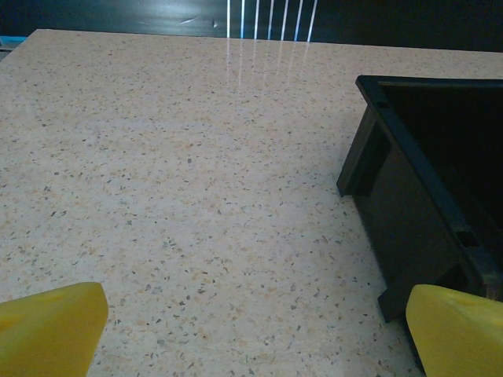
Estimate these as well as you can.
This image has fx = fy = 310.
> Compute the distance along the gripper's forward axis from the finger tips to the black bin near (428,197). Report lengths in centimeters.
Roughly 4.8 cm.
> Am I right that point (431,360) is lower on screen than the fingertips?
Yes.
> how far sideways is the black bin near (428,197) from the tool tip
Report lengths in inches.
Should be 2.9 in to the right.
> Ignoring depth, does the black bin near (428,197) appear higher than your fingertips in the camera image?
Yes.
